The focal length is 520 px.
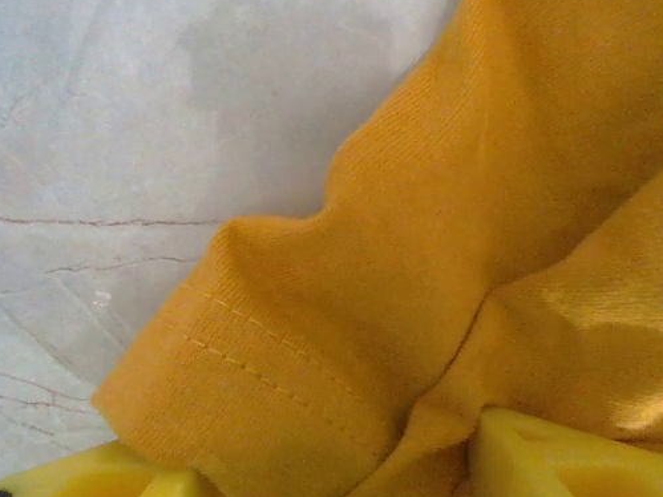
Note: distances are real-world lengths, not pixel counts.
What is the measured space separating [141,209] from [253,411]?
35mm

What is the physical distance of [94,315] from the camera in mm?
85

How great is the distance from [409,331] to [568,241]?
30mm

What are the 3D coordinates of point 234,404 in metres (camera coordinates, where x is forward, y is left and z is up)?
(0.072, 0.013, -0.021)

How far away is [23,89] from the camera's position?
0.07 metres

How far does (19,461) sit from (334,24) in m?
0.09

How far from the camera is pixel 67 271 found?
0.08 m

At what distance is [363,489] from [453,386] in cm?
2.1

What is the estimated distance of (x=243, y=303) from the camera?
0.07 m

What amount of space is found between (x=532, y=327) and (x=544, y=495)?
0.03 meters

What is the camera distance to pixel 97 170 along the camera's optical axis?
0.08m

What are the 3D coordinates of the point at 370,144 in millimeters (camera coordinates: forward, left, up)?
(75, -6, 15)

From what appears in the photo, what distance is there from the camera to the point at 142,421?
70 millimetres

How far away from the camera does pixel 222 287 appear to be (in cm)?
7.2

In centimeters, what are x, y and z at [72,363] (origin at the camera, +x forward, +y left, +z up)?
(8.8, 4.3, -1.9)

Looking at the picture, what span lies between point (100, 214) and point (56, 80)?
0.02 m

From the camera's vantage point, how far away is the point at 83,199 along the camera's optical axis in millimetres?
80

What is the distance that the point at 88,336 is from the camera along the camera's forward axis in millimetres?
86
